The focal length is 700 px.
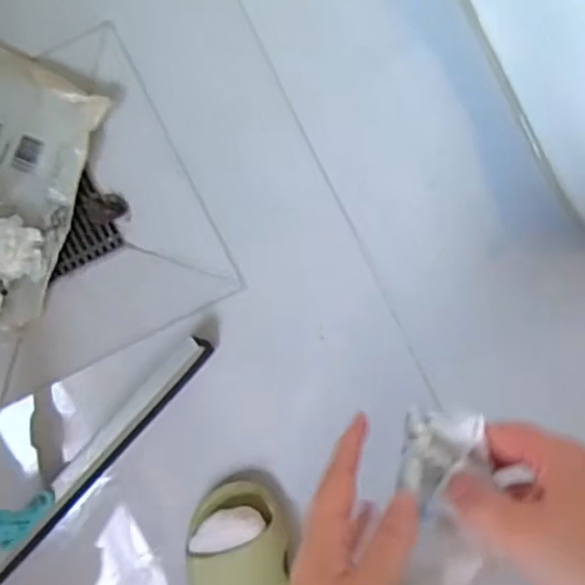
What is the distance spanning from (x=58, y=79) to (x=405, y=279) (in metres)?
0.365

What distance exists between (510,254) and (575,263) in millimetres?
63

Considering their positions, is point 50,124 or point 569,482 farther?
point 50,124

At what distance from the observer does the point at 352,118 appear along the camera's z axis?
2.109ft

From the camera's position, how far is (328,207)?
65.6 centimetres

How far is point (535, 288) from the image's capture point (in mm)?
662

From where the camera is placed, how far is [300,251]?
0.667 meters

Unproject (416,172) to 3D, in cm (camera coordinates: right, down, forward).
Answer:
(11.6, -11.2, 64.7)

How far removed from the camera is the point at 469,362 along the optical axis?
26.43 inches

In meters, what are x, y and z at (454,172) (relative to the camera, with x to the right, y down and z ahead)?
(0.151, -0.112, 0.645)

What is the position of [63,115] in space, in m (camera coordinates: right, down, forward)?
(-0.201, -0.155, 0.626)

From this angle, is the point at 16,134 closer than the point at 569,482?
No

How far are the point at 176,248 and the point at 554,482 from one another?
0.424 metres

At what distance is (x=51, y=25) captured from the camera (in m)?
0.640

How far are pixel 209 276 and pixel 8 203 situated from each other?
7.37 inches

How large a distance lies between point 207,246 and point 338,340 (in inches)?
6.12

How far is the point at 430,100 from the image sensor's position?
0.636m

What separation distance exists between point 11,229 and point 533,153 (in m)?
0.472

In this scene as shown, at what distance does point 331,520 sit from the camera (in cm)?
34.7

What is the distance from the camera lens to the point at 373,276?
2.186 feet

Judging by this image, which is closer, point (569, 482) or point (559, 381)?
point (569, 482)
